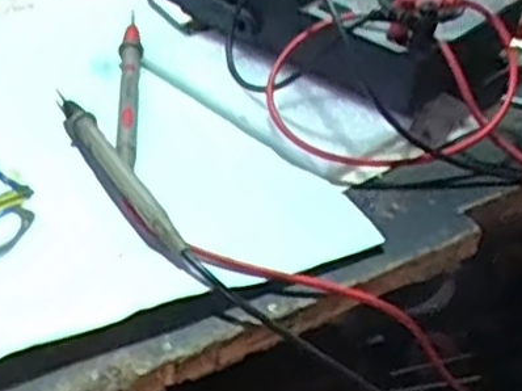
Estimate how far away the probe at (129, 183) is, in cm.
36.3
